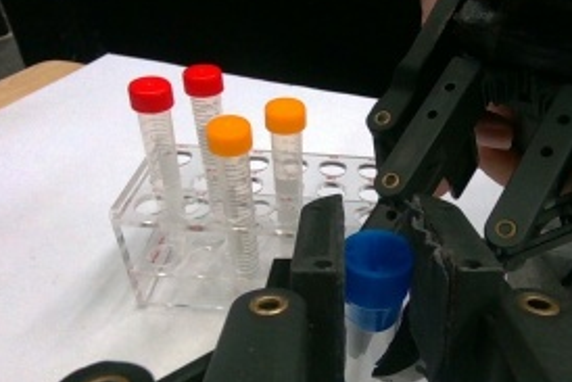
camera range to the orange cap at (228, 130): 0.21 meters.
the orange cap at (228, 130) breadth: 0.02 meters.
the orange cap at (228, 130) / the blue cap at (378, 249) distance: 0.13 meters.
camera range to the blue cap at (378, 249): 0.10 meters.
